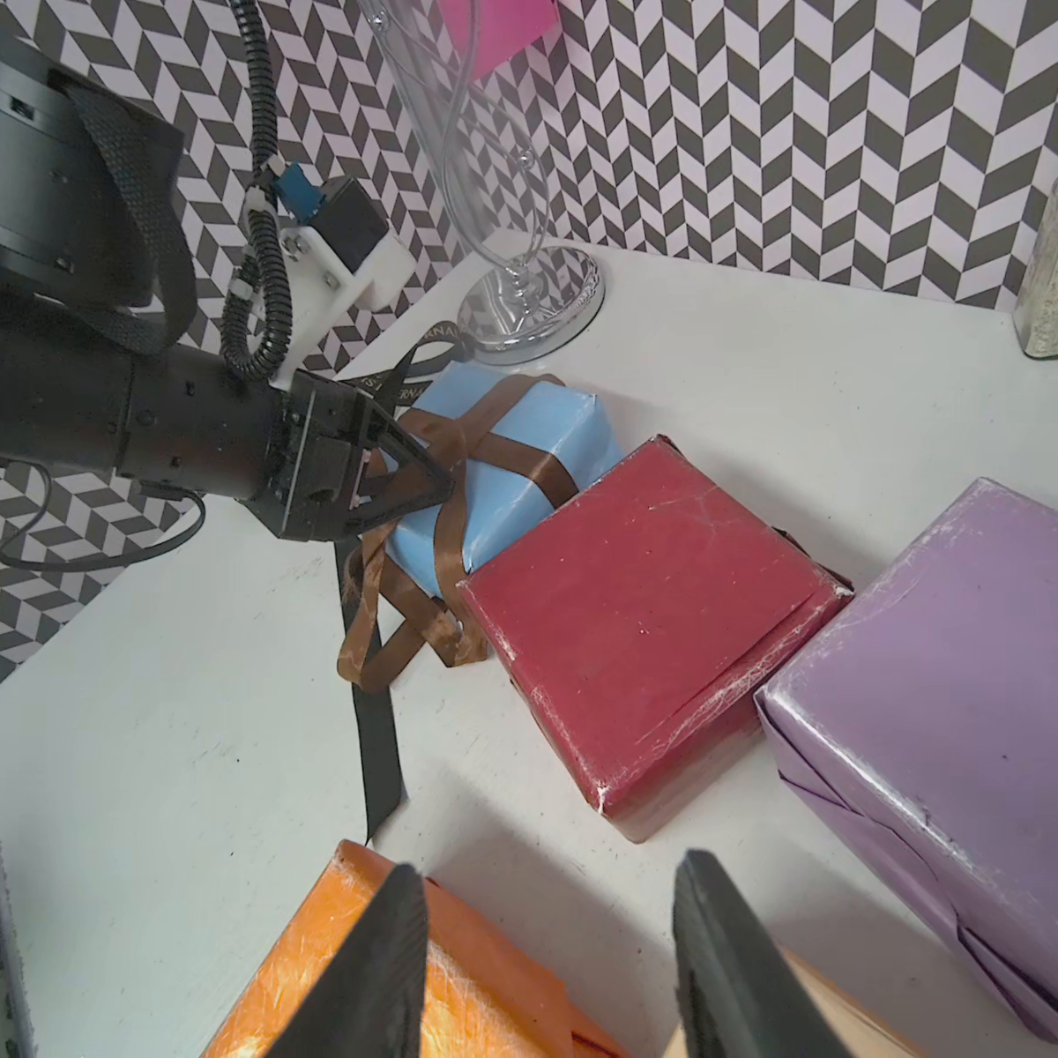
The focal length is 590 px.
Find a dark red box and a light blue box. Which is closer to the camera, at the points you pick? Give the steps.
Dark red box: at (649, 604), depth ≈ 26.6 cm
Light blue box: at (555, 420), depth ≈ 35.2 cm
Comparison: 26.6 < 35.2
Closer to the camera: dark red box
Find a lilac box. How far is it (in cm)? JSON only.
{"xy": [1043, 725], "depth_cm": 19.3}
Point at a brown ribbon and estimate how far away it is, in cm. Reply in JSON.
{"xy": [461, 438], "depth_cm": 37.3}
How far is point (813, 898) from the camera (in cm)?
25.2
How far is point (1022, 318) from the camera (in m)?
0.37
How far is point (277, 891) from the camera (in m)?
0.33
